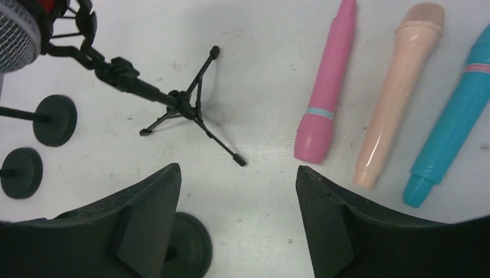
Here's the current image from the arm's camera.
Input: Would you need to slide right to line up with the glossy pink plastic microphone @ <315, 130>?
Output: yes
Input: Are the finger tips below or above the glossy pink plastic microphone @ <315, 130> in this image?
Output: below
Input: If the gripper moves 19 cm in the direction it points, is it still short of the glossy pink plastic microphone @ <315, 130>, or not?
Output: no
